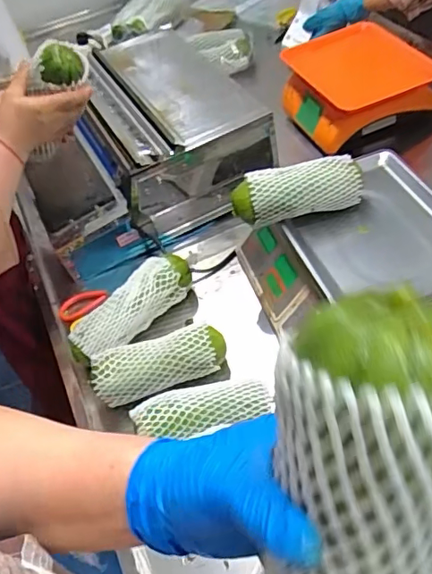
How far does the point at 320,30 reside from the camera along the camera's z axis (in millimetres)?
1277

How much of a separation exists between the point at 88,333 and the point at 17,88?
36.0 centimetres

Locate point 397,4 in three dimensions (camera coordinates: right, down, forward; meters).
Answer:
(0.407, -0.626, 1.191)

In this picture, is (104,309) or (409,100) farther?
(409,100)

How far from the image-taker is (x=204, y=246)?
1.042 m

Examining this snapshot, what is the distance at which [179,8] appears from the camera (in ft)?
4.598

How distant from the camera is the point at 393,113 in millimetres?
1064

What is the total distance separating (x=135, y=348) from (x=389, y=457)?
62.3 cm

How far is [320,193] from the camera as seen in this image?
79.0cm

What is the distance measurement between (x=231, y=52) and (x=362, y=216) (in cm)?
70.5

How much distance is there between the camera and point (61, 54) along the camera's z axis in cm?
76.3

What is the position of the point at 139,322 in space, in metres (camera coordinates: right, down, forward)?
(-0.121, 0.059, 0.832)

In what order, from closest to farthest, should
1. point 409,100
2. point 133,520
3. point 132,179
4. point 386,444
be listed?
point 386,444 → point 133,520 → point 132,179 → point 409,100

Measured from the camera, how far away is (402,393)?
0.152 meters

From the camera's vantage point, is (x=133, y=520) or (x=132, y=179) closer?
(x=133, y=520)

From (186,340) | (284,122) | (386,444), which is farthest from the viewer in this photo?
(284,122)

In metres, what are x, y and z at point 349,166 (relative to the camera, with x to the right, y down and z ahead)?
(0.204, -0.182, 0.793)

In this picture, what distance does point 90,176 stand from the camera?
102.5cm

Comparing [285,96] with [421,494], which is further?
[285,96]

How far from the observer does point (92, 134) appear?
1012mm

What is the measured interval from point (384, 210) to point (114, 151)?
1.643 feet

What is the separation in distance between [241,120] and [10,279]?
49.4 cm

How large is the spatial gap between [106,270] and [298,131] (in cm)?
53.8
